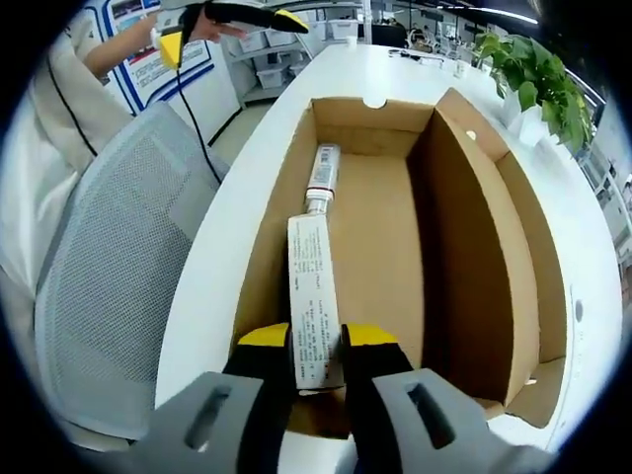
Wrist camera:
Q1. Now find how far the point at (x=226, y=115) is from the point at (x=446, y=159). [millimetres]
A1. 2381 mm.

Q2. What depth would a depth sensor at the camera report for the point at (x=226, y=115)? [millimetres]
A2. 1868 mm.

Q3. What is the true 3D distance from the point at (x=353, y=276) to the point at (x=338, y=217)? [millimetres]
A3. 66 mm.

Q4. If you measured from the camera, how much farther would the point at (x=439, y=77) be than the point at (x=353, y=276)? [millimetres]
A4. 329 mm.

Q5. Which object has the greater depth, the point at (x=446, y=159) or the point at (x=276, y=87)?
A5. The point at (x=276, y=87).

